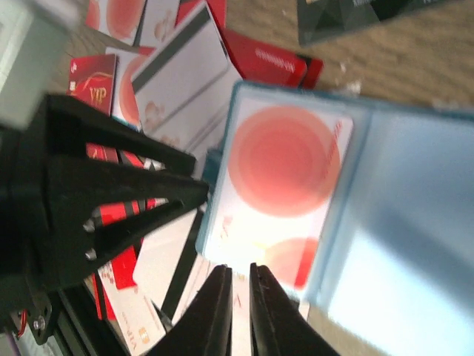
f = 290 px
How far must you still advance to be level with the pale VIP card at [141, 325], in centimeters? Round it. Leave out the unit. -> 9
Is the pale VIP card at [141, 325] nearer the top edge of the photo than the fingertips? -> no
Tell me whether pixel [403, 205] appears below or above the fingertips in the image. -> above
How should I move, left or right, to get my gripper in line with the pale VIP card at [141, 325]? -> left
